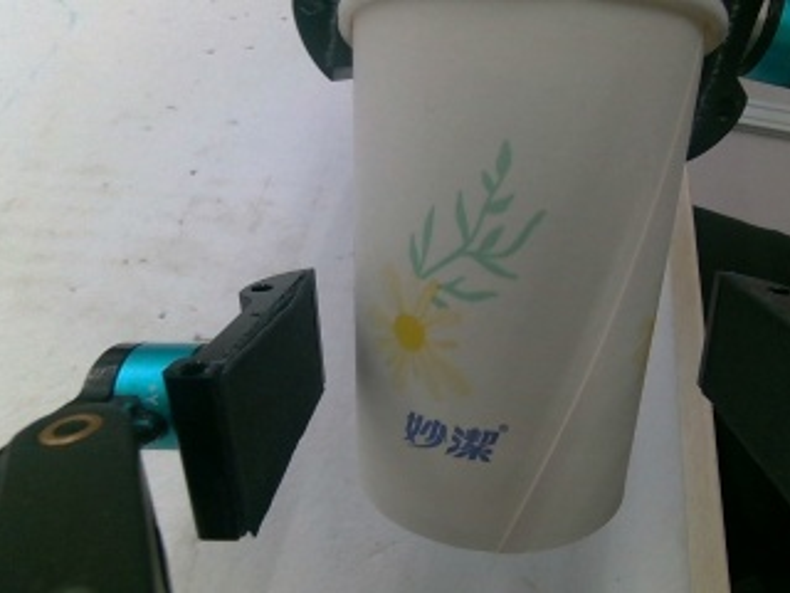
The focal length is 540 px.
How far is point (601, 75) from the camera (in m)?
0.067
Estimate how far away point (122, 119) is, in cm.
24.2
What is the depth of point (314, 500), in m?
0.160
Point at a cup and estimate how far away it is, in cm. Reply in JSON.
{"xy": [522, 270], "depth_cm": 7.3}
